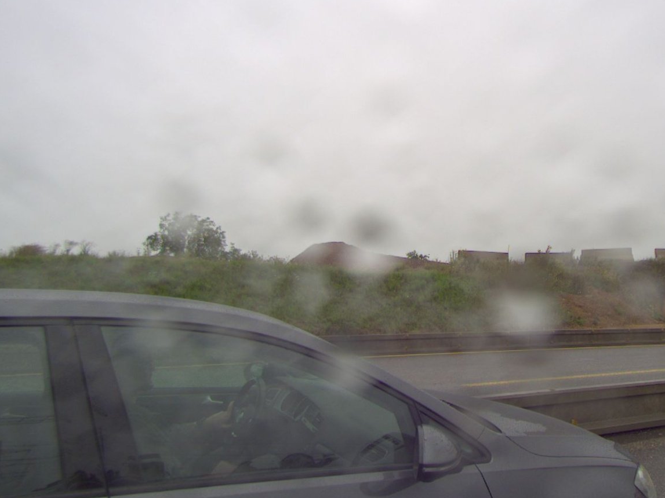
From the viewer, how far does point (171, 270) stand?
67.0ft

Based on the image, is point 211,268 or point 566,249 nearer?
point 211,268

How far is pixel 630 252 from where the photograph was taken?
35.0 m

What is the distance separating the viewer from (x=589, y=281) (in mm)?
27919

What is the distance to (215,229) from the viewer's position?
69.4m

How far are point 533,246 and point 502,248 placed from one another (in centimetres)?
346

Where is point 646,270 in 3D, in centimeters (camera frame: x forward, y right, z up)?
(3243, 1884, -122)

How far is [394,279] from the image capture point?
2345 centimetres

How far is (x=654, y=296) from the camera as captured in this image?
102 ft

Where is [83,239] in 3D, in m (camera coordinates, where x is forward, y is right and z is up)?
(34.73, -14.19, 0.46)

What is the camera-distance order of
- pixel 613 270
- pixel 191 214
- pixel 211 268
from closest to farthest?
pixel 211 268 → pixel 613 270 → pixel 191 214

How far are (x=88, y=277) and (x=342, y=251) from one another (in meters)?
21.5

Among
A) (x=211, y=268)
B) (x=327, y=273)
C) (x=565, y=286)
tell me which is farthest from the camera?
(x=565, y=286)

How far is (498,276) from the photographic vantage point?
85.4 feet

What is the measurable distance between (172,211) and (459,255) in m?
47.1

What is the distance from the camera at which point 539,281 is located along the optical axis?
26.0 metres

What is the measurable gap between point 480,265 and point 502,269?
3.94ft

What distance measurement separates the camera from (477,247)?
108 feet

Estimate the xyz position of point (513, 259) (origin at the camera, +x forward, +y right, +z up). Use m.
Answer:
(29.95, 9.81, -0.52)

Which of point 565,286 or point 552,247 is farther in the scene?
point 552,247

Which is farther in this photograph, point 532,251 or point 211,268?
point 532,251

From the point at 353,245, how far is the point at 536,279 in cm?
1557

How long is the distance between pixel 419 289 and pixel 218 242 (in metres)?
47.7
